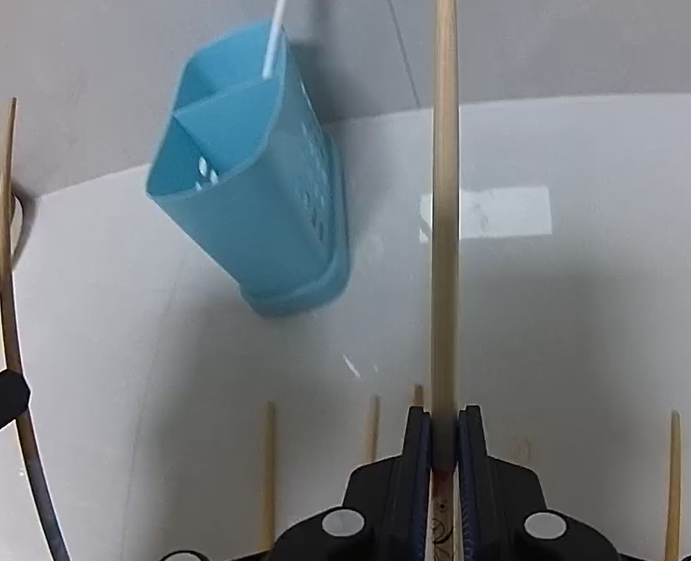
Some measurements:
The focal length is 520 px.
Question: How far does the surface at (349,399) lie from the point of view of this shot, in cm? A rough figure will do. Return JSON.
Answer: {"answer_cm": 30}

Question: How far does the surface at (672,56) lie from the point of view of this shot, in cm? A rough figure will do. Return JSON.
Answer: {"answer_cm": 30}

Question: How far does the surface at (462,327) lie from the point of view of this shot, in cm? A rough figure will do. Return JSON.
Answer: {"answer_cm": 30}

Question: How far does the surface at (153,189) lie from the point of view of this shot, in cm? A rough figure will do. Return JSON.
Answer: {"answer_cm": 26}

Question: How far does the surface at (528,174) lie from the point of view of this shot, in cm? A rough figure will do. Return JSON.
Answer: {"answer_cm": 34}

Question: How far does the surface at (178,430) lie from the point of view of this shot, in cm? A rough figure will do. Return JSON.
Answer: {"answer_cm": 33}

